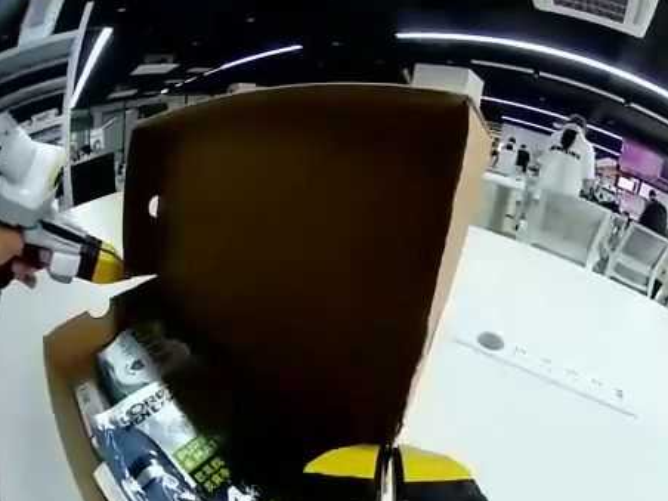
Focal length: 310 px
- what is distance of the spot at (581, 337) to the camera
Report lengths in millimetres.
- About 379 millimeters.
- Say the depth of the long socket strip at (551, 361). Report lengths in millimetres.
- About 328 millimeters.
- Tell me how far into the scene the spot at (577, 315) sits, measured from the camera. Report lengths in millimetres.
- About 446 millimeters.
